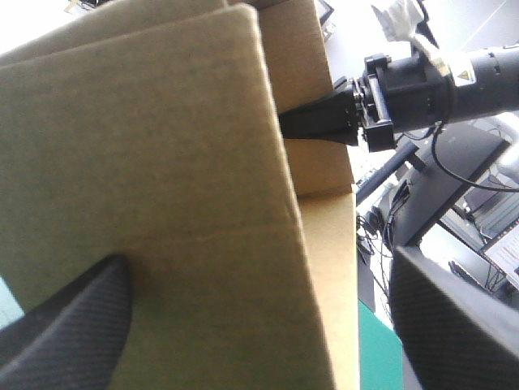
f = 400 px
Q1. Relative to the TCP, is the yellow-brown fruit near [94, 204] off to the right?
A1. no yellow-brown fruit in this image

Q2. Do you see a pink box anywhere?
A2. no

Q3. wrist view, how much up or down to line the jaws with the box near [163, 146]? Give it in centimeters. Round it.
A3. up: 4 cm

